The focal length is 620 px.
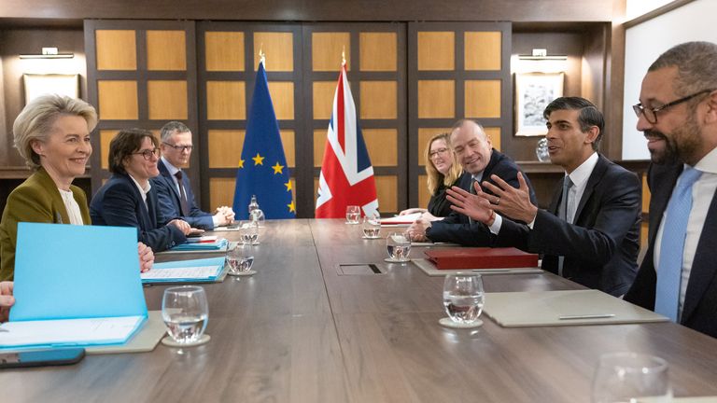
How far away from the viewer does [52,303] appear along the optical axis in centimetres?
144

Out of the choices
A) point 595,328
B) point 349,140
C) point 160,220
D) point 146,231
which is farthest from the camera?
point 349,140

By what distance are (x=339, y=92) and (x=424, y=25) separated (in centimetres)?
138

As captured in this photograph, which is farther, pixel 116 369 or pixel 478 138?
pixel 478 138

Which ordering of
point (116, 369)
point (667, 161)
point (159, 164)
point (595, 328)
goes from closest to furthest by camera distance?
point (116, 369) < point (595, 328) < point (667, 161) < point (159, 164)

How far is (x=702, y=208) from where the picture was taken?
1.83 metres

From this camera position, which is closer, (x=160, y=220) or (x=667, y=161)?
(x=667, y=161)

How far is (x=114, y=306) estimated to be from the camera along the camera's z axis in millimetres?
1454

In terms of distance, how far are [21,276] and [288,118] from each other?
517 cm

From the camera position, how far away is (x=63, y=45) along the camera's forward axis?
6594mm

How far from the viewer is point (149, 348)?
1239 millimetres

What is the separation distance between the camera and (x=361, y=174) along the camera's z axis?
217 inches

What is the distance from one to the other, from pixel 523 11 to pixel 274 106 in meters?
2.77

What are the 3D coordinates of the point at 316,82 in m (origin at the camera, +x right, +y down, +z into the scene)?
(-0.44, -1.23, 6.47)

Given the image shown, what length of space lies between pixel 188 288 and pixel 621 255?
1859 mm

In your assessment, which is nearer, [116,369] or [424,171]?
[116,369]

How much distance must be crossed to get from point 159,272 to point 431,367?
125 cm

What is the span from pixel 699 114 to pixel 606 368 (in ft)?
4.82

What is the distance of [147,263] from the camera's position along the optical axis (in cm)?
210

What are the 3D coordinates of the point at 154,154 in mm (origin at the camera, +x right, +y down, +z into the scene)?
(-1103, -255, 3371)

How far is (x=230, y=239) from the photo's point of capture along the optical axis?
10.7 ft

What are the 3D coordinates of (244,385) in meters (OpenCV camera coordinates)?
(-0.19, 0.31, 1.05)

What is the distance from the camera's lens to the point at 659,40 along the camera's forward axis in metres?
6.05
